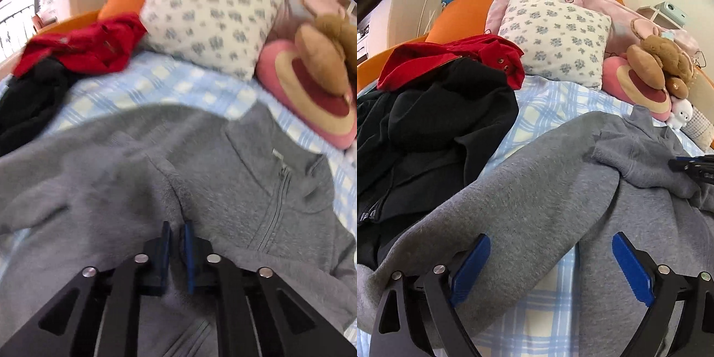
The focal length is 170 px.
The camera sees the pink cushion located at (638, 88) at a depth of 44.7 cm.
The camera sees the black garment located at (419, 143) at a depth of 17.4 cm.
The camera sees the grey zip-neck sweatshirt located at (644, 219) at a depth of 17.4 cm.
